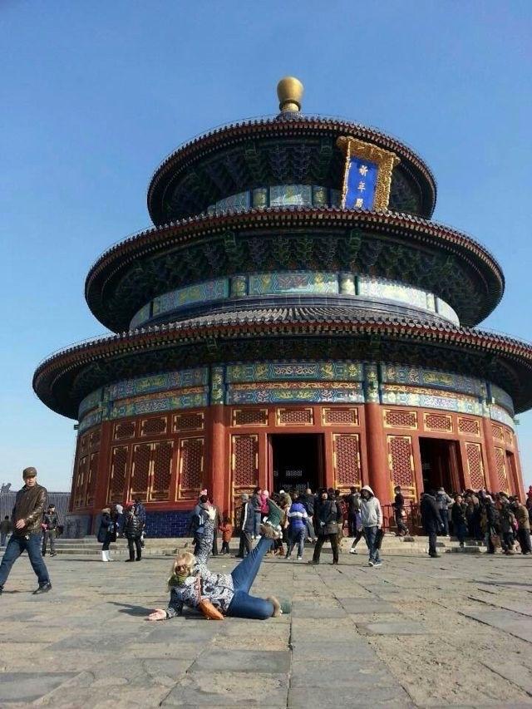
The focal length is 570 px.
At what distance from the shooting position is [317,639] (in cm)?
423

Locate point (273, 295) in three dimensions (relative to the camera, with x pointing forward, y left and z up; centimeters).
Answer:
(2011, -25, 209)

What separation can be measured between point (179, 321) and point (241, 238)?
12.2ft

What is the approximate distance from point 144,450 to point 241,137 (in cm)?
1314

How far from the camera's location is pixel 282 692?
2965mm

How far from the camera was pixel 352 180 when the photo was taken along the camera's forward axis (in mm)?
22891

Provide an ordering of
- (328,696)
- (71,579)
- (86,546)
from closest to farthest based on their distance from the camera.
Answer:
(328,696), (71,579), (86,546)

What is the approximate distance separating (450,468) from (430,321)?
4.98 metres

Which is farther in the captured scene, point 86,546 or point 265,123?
point 265,123

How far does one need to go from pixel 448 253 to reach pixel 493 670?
19.8 meters

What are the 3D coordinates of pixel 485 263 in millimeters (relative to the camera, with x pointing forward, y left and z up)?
(22047, -8524, 3558)

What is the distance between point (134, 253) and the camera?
70.5 ft

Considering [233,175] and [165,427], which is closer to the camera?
[165,427]

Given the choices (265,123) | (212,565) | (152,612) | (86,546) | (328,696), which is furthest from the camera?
(265,123)

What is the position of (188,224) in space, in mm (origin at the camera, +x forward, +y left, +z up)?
(19750, 2710, 4550)

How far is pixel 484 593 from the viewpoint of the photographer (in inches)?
268

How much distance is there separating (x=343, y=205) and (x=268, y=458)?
10.9m

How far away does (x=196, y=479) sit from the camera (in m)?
17.5

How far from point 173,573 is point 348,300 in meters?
15.7

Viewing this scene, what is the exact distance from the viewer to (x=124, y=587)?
26.5 ft

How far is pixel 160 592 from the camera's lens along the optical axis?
7.45m

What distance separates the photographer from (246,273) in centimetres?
2077

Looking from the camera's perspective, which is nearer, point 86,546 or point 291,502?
point 291,502
